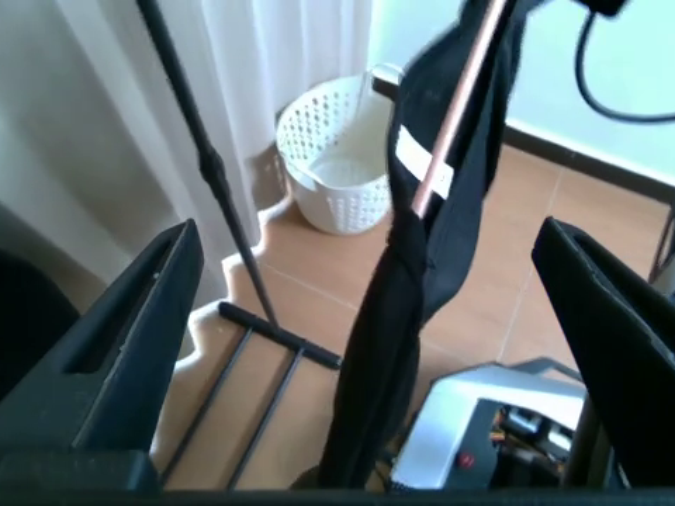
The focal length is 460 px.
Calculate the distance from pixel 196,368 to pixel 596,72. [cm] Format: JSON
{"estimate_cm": 150.2}
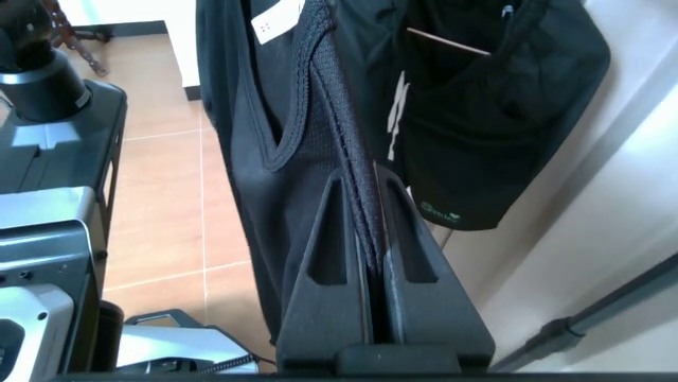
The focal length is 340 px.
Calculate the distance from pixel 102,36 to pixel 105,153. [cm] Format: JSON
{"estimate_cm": 228.2}
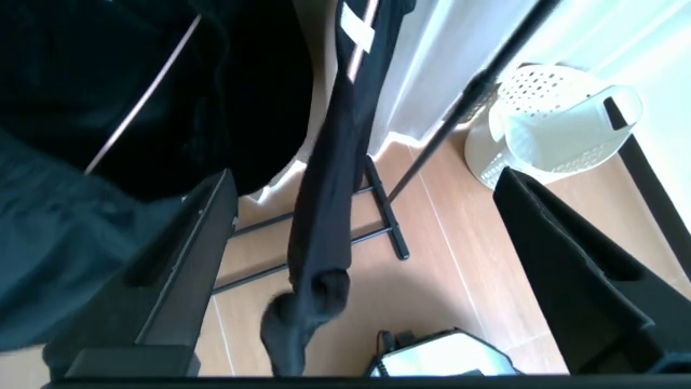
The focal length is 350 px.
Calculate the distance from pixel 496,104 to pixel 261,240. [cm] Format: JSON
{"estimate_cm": 91.5}
